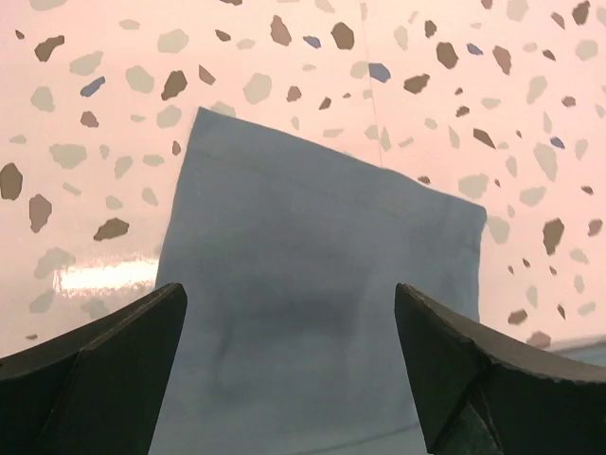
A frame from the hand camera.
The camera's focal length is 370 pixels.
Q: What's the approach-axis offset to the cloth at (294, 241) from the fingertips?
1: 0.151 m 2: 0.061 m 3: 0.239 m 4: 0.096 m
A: 2: 0.061 m
